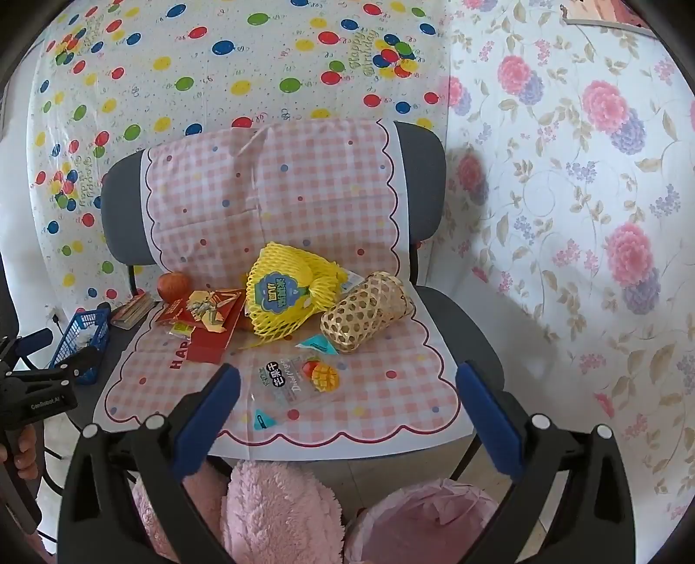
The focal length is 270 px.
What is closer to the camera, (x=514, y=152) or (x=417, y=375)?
(x=417, y=375)

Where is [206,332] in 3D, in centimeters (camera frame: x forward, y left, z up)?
(38.2, 22.3, -6.3)

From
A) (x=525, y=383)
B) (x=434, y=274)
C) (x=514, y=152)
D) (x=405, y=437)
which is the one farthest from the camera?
(x=434, y=274)

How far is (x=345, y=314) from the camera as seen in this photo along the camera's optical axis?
38.8 cm

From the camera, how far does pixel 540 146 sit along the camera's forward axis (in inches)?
15.58

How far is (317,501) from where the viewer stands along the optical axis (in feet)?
0.858

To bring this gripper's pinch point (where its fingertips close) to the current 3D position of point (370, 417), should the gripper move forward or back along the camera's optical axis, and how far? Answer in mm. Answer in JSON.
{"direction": "forward", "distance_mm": 178}

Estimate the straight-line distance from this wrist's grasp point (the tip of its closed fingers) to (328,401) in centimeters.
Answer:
22.3

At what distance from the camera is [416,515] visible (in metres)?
0.397

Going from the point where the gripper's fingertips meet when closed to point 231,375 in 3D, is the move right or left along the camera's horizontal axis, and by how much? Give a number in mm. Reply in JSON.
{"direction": "left", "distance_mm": 50}

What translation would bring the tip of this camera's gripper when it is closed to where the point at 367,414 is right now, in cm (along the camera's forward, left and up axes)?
(18.1, -2.5, -11.6)

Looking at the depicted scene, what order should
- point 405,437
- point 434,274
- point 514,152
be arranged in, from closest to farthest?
point 405,437 < point 514,152 < point 434,274

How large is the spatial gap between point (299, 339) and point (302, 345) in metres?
0.045

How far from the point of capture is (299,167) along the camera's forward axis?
47.5 cm

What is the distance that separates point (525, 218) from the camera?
494 mm

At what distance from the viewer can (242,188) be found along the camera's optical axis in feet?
1.526

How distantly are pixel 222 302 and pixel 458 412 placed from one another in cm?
40.1

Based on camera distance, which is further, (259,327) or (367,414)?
(259,327)

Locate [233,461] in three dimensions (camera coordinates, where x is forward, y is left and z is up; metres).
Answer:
(0.288, 0.154, -0.230)

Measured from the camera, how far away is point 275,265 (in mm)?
423

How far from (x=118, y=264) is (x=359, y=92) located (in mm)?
845

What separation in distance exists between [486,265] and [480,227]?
0.105 meters

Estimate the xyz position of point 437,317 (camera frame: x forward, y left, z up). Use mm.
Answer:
(467, -165, -45)

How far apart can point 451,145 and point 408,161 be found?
32.0 cm

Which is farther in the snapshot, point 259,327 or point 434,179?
point 434,179

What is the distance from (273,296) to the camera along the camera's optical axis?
0.377m

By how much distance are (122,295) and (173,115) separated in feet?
1.880
